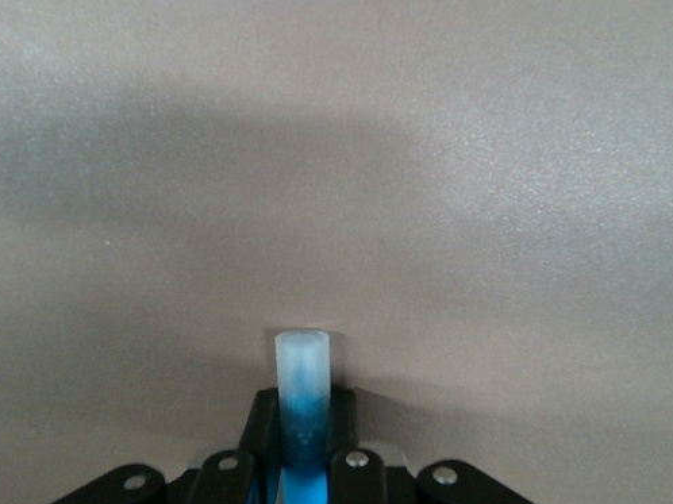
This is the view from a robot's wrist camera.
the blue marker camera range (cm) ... 14.5
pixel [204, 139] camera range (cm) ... 14.6
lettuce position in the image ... Lettuce not visible.
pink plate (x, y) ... Can't see any pink plate.
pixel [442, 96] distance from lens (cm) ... 14.3
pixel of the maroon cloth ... No maroon cloth in this image.
